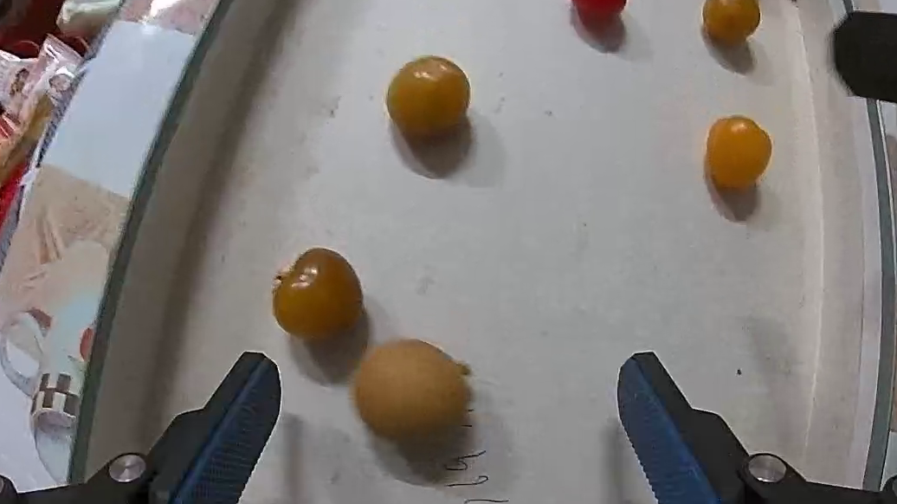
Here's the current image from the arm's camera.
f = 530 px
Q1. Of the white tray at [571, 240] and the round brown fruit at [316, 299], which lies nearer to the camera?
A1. The round brown fruit.

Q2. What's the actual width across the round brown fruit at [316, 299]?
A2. 22mm.

